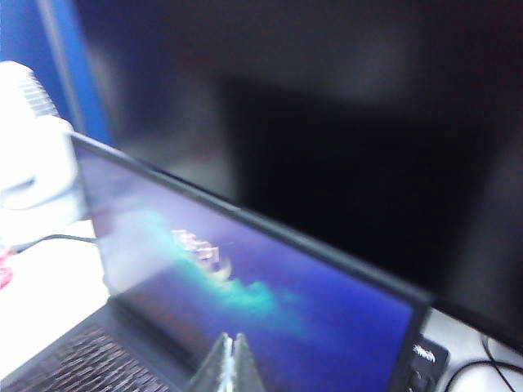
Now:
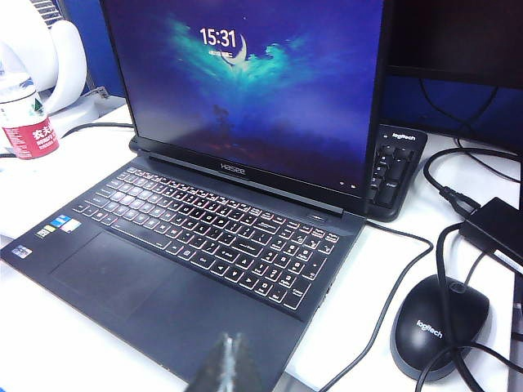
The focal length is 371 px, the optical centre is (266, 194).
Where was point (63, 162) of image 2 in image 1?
[20, 292]
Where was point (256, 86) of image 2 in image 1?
[237, 309]
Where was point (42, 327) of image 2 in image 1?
out of view
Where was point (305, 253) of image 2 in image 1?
out of view
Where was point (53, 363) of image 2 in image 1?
out of view
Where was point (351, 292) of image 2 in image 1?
out of view
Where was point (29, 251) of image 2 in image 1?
out of view
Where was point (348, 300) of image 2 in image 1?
out of view
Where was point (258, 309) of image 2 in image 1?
out of view
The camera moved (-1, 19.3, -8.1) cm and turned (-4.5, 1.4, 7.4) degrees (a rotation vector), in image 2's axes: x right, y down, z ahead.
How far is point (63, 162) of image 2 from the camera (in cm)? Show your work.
In image 1: (20, 292)
Lens distortion: small
Without the rotation = (20, 292) rotated by (4.5, -1.4, -7.4) degrees = (25, 294)
Parallax in y = 294 - 162 = 132 px
Pixels from centre = 294 - 194 = 100 px
Depth = (focal length * move down - pixels from centre * move ahead) / parallax = (371 * 19.3 - 100 * (-8.1)) / 132 = (7160.3 - (-810)) / 132 = 7970.3 / 132 = 60.4 cm
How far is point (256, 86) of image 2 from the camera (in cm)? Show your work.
In image 1: (237, 309)
Lens distortion: small
Without the rotation = (237, 309) rotated by (4.5, -1.4, -7.4) degrees = (242, 281)
Parallax in y = 281 - 86 = 195 px
Pixels from centre = 281 - 194 = 87 px
Depth = (focal length * move down - pixels from centre * move ahead) / parallax = (371 * 19.3 - 87 * (-8.1)) / 195 = (7160.3 - (-704.7)) / 195 = 7865 / 195 = 40.3 cm
